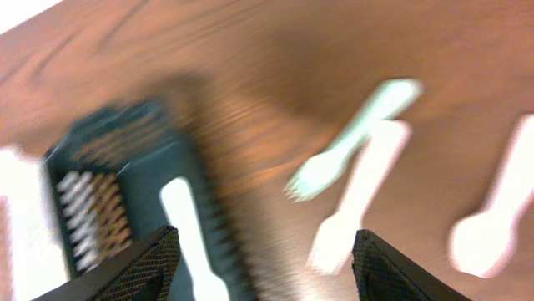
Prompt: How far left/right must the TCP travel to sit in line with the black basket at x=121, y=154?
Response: Probably 154 mm to the left.

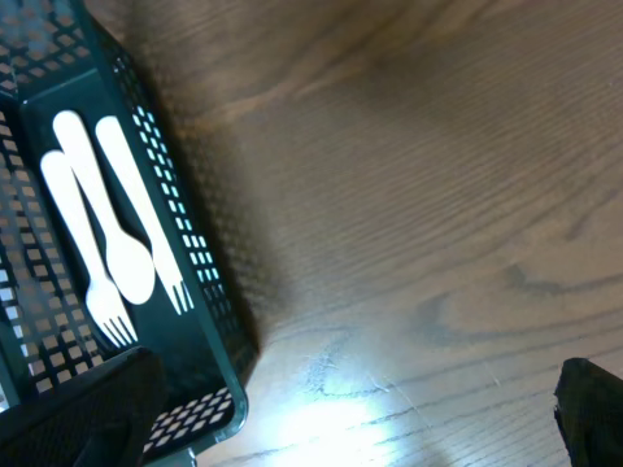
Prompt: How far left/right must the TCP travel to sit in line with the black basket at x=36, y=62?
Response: Probably 231 mm to the left.

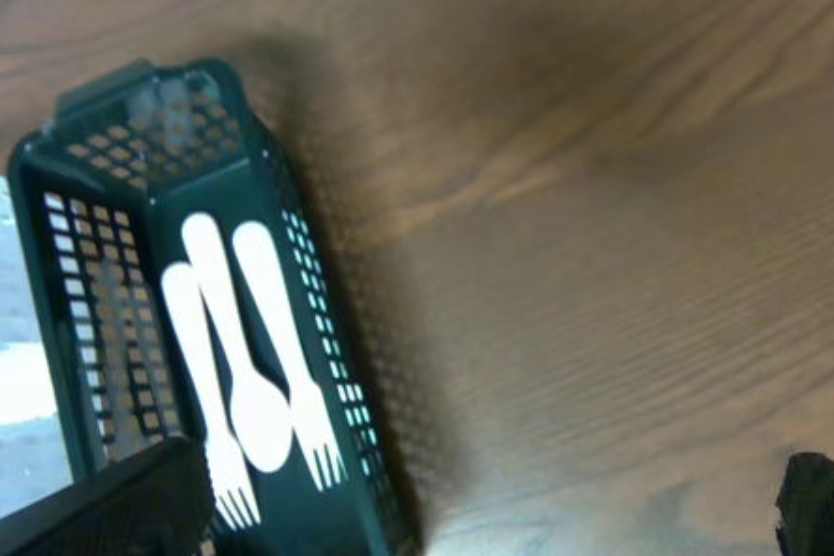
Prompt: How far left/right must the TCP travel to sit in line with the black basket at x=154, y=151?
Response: Probably 192 mm to the left.

